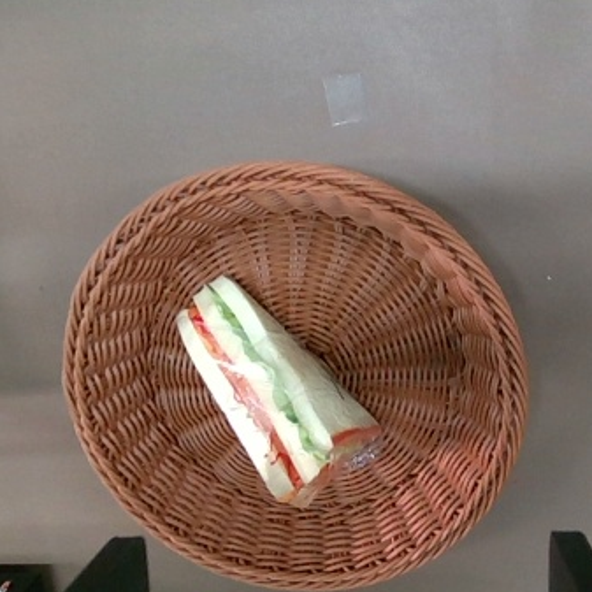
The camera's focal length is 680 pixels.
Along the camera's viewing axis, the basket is 45 cm out.
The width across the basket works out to 30 cm.
